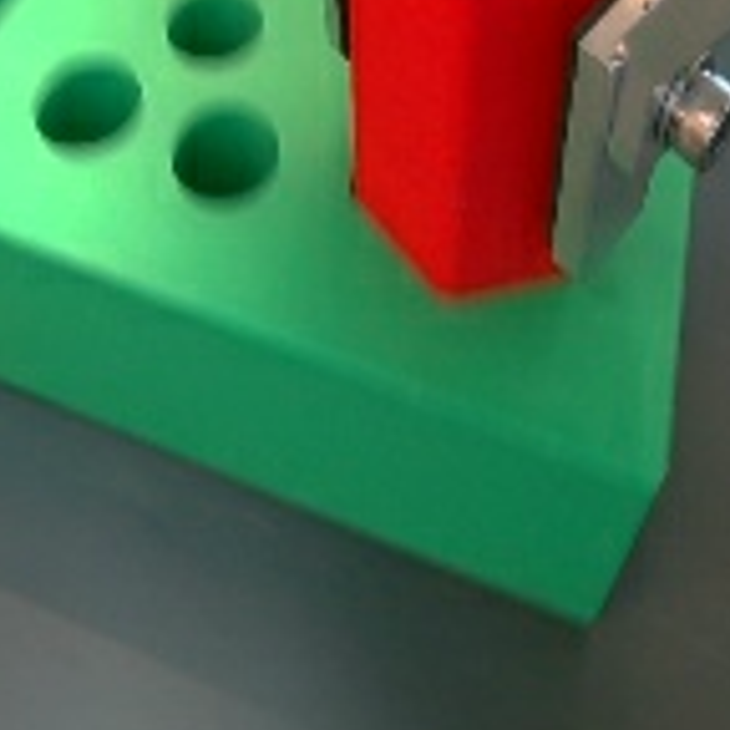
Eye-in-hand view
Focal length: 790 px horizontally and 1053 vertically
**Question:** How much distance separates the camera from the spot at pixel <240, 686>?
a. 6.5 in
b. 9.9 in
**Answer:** a

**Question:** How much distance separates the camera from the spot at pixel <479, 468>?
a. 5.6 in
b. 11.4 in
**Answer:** a

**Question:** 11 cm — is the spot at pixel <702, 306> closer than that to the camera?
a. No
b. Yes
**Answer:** a

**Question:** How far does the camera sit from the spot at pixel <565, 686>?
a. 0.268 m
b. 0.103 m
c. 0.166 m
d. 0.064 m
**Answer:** c

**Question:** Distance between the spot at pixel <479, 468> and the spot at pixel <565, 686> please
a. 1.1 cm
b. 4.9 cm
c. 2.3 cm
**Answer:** b

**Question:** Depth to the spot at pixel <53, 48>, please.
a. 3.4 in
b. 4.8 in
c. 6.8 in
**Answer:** c

